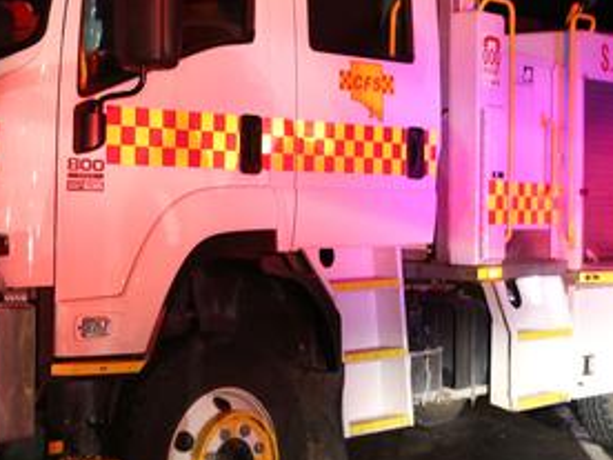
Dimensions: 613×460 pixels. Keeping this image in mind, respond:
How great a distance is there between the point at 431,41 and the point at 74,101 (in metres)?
2.27

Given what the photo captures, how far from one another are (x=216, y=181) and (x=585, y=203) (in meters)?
2.96

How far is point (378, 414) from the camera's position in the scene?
6357 millimetres

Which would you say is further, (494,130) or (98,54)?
(494,130)

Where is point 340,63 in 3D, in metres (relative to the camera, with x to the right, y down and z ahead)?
(0.16, -0.75, 6.13)

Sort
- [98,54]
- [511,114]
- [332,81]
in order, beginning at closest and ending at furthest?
1. [98,54]
2. [332,81]
3. [511,114]

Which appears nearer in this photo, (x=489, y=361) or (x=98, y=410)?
(x=98, y=410)

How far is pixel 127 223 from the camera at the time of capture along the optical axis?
205 inches

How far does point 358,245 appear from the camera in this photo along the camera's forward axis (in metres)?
6.25

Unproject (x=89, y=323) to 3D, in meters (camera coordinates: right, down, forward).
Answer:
(-0.82, 0.35, 5.10)

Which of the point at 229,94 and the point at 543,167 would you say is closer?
the point at 229,94

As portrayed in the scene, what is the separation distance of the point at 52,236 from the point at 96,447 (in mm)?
878

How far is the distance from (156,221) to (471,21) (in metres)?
2.40

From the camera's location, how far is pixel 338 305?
6118mm

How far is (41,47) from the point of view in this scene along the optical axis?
493 cm

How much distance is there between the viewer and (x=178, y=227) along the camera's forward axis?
5.40 meters

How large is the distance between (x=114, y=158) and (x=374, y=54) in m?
1.70

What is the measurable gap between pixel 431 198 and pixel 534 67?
4.10 feet

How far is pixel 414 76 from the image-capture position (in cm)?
656

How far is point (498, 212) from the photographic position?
7152mm

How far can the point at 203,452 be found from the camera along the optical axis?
5.50 metres

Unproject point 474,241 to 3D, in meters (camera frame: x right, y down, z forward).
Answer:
(0.85, 0.06, 6.98)

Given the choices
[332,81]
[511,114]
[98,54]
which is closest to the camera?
[98,54]
